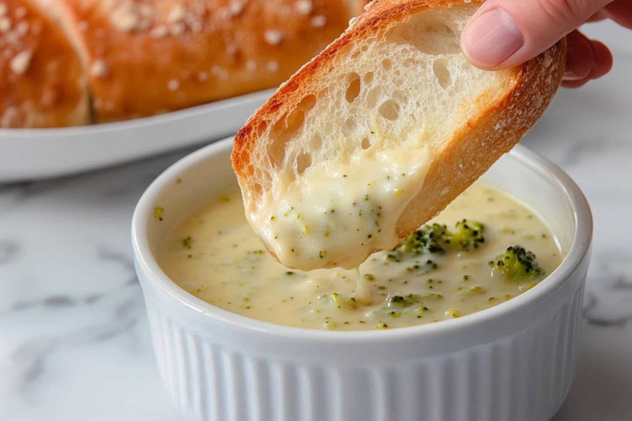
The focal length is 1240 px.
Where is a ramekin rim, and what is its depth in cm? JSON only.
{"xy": [365, 335], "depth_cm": 24.6}
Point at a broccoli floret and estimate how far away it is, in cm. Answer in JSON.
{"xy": [443, 238], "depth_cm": 29.8}
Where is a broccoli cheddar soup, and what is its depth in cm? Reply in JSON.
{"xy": [385, 283], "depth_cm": 28.6}
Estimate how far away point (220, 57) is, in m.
0.416
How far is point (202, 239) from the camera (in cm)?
30.8
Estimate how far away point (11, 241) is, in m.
0.373
